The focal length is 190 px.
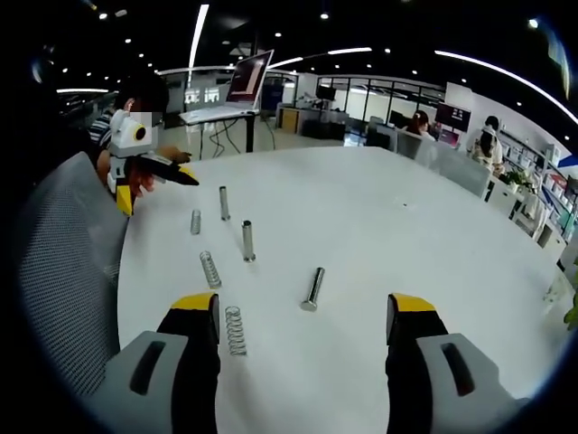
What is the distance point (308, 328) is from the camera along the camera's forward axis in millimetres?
173

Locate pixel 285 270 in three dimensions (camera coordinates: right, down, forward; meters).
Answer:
(-0.014, 0.073, 0.240)

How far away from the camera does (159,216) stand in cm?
30.3

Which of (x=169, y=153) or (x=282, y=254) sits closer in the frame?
(x=282, y=254)

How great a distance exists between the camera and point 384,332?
16.8cm

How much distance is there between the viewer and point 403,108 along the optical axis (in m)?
3.873

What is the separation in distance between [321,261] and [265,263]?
78 millimetres

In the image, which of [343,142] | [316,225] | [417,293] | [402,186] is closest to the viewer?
[417,293]

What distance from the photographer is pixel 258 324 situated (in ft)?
0.565

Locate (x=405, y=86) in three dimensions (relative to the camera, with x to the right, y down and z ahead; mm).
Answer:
(2870, -3378, 3626)

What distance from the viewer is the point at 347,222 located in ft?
1.134

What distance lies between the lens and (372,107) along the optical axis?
4.442 metres

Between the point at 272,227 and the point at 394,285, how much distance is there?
210mm

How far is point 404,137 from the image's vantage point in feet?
6.114

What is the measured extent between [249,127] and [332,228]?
0.736 metres

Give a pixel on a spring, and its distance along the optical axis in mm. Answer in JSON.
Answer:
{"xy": [235, 330], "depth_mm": 161}

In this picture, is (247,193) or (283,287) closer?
(283,287)

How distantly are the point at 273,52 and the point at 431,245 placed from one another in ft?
2.462
